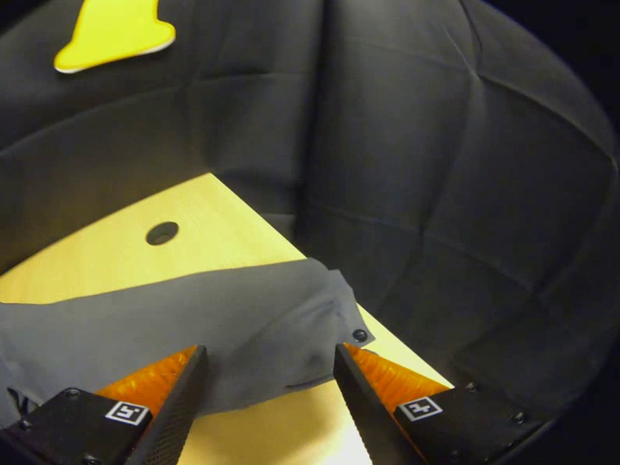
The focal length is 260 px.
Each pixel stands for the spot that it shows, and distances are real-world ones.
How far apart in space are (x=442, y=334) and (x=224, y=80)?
31.90 inches

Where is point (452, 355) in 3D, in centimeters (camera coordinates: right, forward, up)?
(42.2, 54.3, -37.1)

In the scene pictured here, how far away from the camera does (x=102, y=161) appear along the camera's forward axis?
0.29 meters

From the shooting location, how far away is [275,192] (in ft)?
2.11

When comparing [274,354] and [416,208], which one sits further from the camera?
[416,208]

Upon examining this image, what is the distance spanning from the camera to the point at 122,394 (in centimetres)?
6.2

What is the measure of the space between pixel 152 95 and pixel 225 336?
0.41m

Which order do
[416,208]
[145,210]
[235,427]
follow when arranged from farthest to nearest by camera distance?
1. [416,208]
2. [145,210]
3. [235,427]

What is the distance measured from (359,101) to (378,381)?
0.53m

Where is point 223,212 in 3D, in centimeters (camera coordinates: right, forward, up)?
(-14.0, 39.1, 3.8)

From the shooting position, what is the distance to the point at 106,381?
13.5 centimetres

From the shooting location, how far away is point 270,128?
1.700 ft

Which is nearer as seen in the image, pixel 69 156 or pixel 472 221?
pixel 69 156

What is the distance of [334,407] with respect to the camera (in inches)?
6.63

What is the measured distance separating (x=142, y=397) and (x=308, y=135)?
63.0cm

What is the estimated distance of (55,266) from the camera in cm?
25.0

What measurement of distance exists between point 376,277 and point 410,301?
0.11 meters

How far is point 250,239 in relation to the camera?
346mm

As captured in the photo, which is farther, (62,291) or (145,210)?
(145,210)

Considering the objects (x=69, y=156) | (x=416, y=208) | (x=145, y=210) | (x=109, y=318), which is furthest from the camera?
(x=416, y=208)

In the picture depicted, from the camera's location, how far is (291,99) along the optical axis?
49.7 cm

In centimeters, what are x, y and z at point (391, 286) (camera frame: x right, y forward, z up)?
(20.6, 59.2, -14.9)

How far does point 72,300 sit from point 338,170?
570 millimetres
